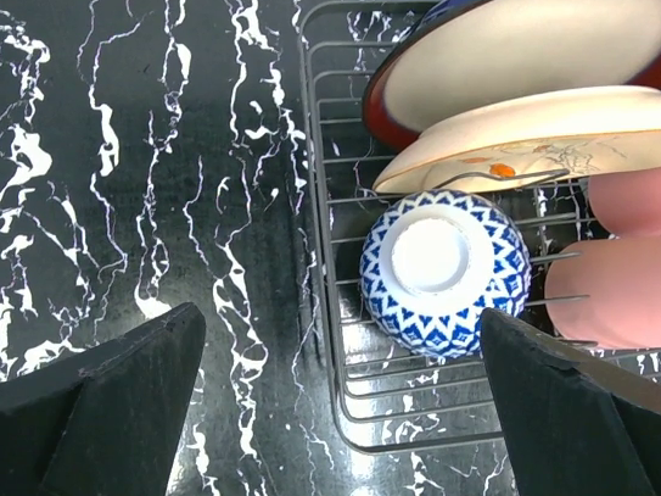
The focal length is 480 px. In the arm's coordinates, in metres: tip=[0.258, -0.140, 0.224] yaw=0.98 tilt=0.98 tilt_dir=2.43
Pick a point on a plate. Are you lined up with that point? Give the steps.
Plate: at (549, 23)
Spot straight below the gripper: (293, 307)
Offset right in the image ≈ 0.113 m
Offset up in the image ≈ 0.147 m
Image right, in the arm's axes = (cos(yaw), sin(yaw)) = (cos(0.98), sin(0.98)) = (0.557, 0.830)
Image up, in the arm's axes = (-sin(yaw), cos(yaw)) = (-0.830, 0.557)
Move = offset right × image right + offset up × image up = 0.113 × (0.557, 0.830) + 0.147 × (-0.830, 0.557) = (-0.059, 0.176) m
Target = tip + move = (0.258, -0.140) + (-0.059, 0.176) = (0.199, 0.036) m
Length of the move = √((-0.059)² + 0.176²) = 0.186 m
Lined up (within 0.02 m)? 0.186 ≥ 0.02, so no
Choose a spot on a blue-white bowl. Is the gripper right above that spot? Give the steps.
Blue-white bowl: at (443, 256)
Spot straight below the gripper: (293, 307)
Offset right in the image ≈ 0.078 m
Offset up in the image ≈ 0.032 m
Image right, in the arm's axes = (cos(yaw), sin(yaw)) = (cos(0.98), sin(0.98)) = (0.557, 0.830)
Image up, in the arm's axes = (-sin(yaw), cos(yaw)) = (-0.830, 0.557)
Move = offset right × image right + offset up × image up = 0.078 × (0.557, 0.830) + 0.032 × (-0.830, 0.557) = (0.017, 0.083) m
Target = tip + move = (0.258, -0.140) + (0.017, 0.083) = (0.275, -0.057) m
Length of the move = √(0.017² + 0.083²) = 0.085 m
Lined up (within 0.02 m)? 0.085 ≥ 0.02, so no
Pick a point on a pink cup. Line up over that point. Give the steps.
Pink cup: at (660, 291)
Spot straight below the gripper: (293, 307)
Offset right in the image ≈ 0.202 m
Offset up in the image ≈ 0.013 m
Image right, in the arm's axes = (cos(yaw), sin(yaw)) = (cos(0.98), sin(0.98)) = (0.557, 0.830)
Image up, in the arm's axes = (-sin(yaw), cos(yaw)) = (-0.830, 0.557)
Move = offset right × image right + offset up × image up = 0.202 × (0.557, 0.830) + 0.013 × (-0.830, 0.557) = (0.102, 0.175) m
Target = tip + move = (0.258, -0.140) + (0.102, 0.175) = (0.360, 0.035) m
Length of the move = √(0.102² + 0.175²) = 0.203 m
Lined up to begin with (within 0.02 m)? 0.203 ≥ 0.02, so no
